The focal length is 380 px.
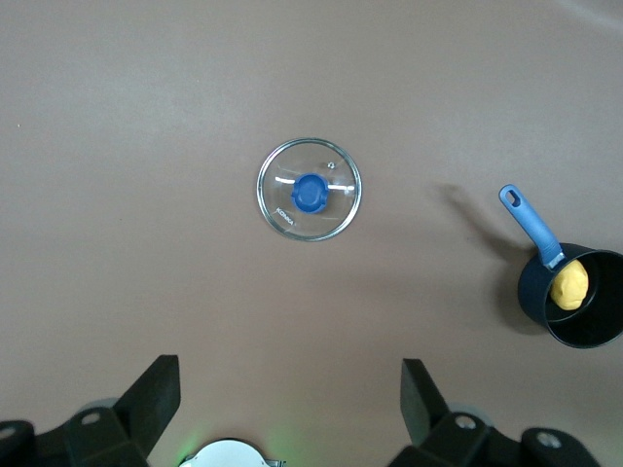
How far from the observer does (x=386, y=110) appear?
61.7 cm

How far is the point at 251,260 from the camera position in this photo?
65.0 cm

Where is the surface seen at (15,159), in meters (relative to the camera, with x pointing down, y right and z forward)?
(-0.125, -0.476, 0.595)

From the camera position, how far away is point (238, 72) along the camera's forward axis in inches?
23.28

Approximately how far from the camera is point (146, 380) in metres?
0.127

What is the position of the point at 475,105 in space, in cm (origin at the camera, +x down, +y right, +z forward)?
(-22.0, 26.8, 62.4)

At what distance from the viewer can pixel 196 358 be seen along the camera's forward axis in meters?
0.679

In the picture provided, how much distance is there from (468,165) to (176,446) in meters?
0.742

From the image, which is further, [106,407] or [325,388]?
[325,388]

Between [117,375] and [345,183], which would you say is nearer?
[345,183]

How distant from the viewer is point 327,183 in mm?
632

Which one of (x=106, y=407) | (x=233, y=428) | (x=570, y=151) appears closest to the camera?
(x=106, y=407)

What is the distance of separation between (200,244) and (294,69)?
0.325 m

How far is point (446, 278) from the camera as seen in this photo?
2.228 feet

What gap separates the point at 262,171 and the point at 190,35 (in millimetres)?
233

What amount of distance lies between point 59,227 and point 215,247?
0.843ft

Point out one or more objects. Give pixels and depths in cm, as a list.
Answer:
- potato (569, 285): 63.2 cm
- lid (310, 190): 57.1 cm

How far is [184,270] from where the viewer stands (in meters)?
0.647
